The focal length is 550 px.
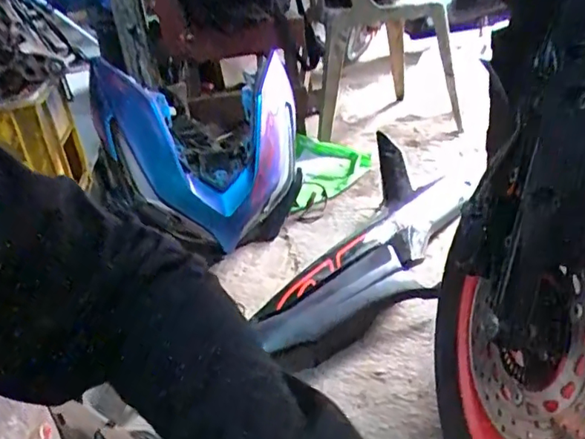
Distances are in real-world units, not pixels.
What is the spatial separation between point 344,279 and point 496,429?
0.43 m

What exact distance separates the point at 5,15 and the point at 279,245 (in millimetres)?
702

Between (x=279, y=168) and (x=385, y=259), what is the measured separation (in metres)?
0.34

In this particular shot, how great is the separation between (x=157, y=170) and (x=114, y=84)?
0.20 m

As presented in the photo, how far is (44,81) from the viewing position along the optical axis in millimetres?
1054

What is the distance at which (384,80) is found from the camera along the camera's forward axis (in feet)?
6.98

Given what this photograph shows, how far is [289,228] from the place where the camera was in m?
1.27

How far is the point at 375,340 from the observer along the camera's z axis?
929mm

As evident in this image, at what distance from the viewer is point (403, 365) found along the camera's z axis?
87.5 cm

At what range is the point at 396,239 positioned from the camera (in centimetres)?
111.0

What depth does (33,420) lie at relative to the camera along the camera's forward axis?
78.1 centimetres

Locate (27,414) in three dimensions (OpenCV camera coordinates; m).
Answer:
(-0.376, 0.278, 0.783)

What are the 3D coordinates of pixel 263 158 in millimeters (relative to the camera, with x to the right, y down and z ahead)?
(-60, -128, 1155)

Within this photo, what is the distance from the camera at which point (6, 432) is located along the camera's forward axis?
75.8 centimetres

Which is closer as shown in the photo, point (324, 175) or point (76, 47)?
point (76, 47)

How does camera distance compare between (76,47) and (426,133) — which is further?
(426,133)

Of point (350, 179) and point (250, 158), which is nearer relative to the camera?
point (250, 158)

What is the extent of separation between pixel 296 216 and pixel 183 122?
42.1 centimetres

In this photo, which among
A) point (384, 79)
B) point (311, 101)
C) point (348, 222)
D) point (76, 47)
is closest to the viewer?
point (76, 47)

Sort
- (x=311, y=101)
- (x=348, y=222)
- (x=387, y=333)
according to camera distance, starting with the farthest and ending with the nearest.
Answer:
1. (x=311, y=101)
2. (x=348, y=222)
3. (x=387, y=333)

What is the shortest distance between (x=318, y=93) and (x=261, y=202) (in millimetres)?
716

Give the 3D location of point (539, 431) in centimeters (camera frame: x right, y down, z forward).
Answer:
(22.7, 19.6, 50.7)

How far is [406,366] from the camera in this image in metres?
0.87
